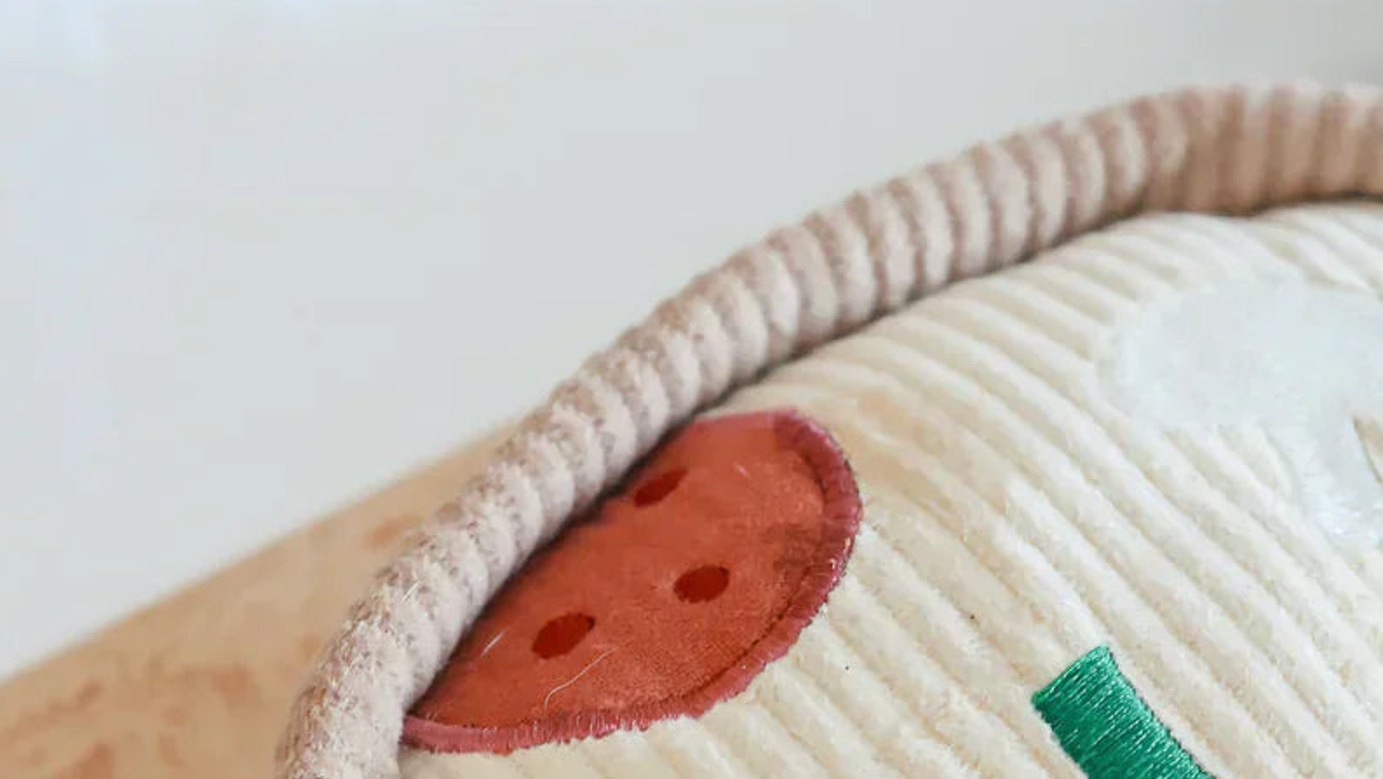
Q1. From the viewpoint of this shot, is the red pepperoni patch under 40cm away? (yes/no)
A1. Yes

Q2. Not the pixel distance, the real one: how far is the beige plush toy at (1019, 673) from the red pepperoni patch at (655, 591)? No need to be exact. Tell me briefly.
A2. It's about 3cm.

Q3. Out of the point at (586, 769) and the point at (1279, 180), which one is the farther away? Tell me briefly.
A3. The point at (1279, 180), I'd say.

Q4. The point at (864, 738): more than 42cm from the lens or not? (yes/no)
A4. No

Q5. Where along the depth axis is the beige plush toy at (1019, 673), counting from the camera? No need to be exact. Tell me briefly.
A5. Maybe 32cm.

